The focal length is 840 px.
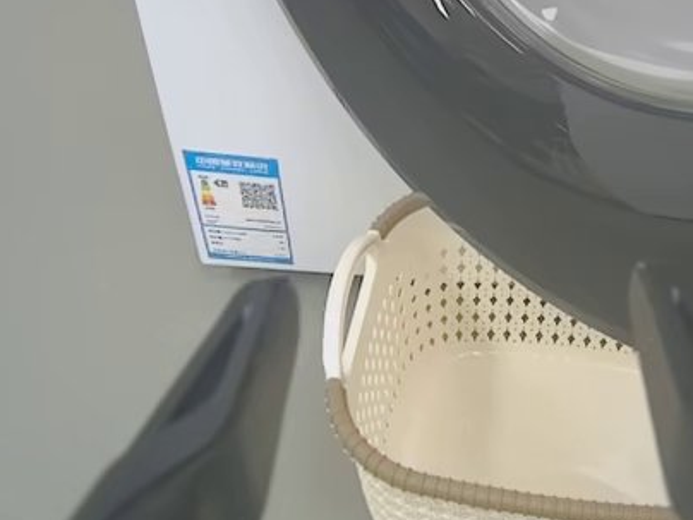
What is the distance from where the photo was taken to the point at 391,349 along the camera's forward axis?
21.62 inches

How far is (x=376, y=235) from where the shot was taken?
1.634 feet

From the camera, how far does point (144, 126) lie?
31.48 inches

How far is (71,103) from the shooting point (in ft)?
2.752

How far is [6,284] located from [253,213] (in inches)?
8.33

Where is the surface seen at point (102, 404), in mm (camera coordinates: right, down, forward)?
(-159, 94, 606)

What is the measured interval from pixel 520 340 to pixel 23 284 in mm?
376

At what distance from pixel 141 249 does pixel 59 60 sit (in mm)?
302

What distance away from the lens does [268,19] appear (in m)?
0.479

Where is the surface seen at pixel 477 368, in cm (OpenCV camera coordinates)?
(9.3, 7.7, 59.8)

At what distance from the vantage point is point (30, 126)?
0.818 m

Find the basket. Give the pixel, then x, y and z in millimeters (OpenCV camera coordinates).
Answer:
(489, 419), at (97, 108, 575)

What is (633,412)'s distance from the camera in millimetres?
566

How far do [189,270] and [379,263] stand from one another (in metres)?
0.219

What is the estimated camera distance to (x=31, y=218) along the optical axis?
0.730 m
